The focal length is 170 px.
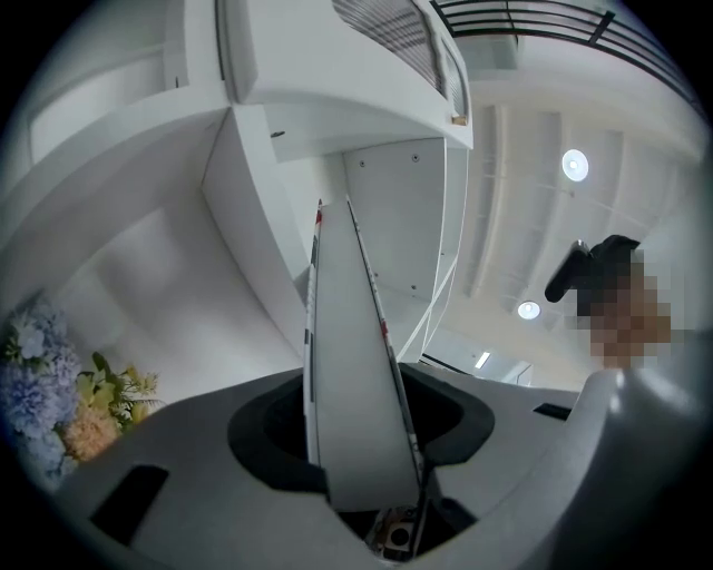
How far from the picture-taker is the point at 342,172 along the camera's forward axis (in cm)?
29.1

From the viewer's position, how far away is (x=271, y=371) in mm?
407

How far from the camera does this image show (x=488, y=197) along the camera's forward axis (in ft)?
1.381

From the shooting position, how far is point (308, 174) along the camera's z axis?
26.6 centimetres

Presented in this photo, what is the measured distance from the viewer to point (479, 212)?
0.466 meters

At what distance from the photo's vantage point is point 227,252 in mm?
235

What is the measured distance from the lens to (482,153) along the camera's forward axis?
0.346 metres
